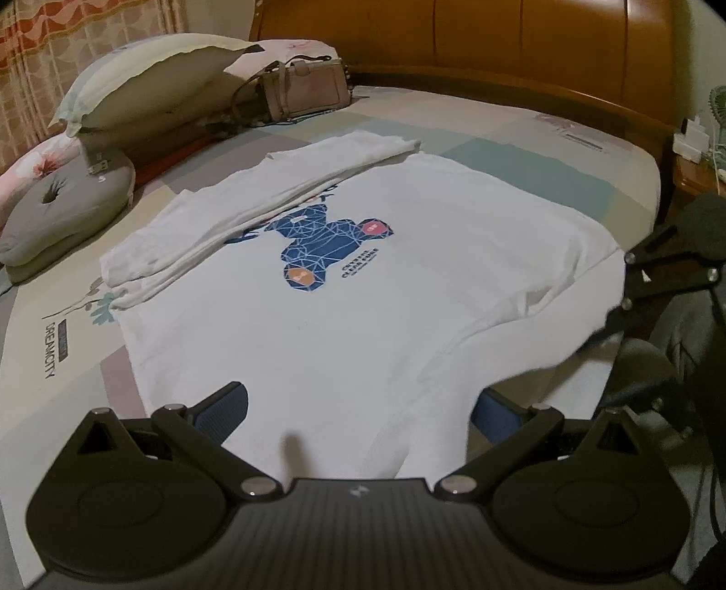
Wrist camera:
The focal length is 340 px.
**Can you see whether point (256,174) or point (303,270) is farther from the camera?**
point (256,174)

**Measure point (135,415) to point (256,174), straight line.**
34.4 centimetres

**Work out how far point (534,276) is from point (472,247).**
5.8 centimetres

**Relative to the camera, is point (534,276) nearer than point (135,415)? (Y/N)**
N

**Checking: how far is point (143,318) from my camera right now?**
25.7 centimetres

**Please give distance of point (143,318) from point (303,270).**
15.2 centimetres

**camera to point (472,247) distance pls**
27.5 centimetres

